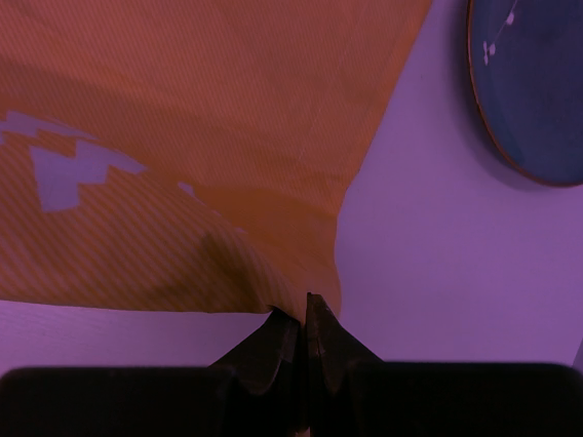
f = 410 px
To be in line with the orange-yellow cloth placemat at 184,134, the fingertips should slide 5.8 cm left.
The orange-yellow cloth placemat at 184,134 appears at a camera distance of 19.5 cm.
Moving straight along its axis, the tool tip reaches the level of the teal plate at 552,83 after 22.8 cm.
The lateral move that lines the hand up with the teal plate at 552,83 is 20.0 cm right.
